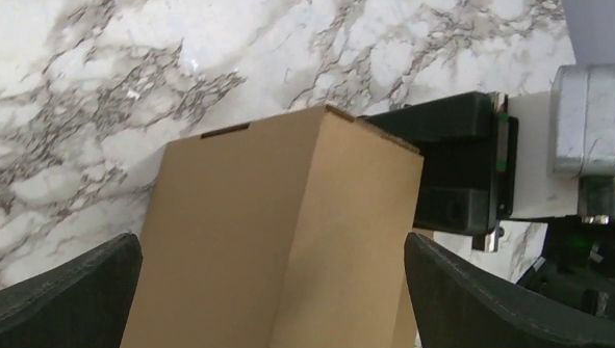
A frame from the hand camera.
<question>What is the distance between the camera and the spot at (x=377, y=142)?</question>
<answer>20 cm.</answer>
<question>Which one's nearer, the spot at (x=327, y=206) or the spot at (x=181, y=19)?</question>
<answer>The spot at (x=327, y=206).</answer>
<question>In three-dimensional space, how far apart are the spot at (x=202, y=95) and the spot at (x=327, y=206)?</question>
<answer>20 cm.</answer>
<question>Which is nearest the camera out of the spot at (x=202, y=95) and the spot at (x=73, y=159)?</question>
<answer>The spot at (x=73, y=159).</answer>
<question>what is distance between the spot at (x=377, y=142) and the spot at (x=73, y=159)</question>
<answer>21 cm.</answer>
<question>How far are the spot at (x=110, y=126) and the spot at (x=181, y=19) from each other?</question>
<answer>10 cm.</answer>
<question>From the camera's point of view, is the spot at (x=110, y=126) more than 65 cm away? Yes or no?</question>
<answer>No.</answer>
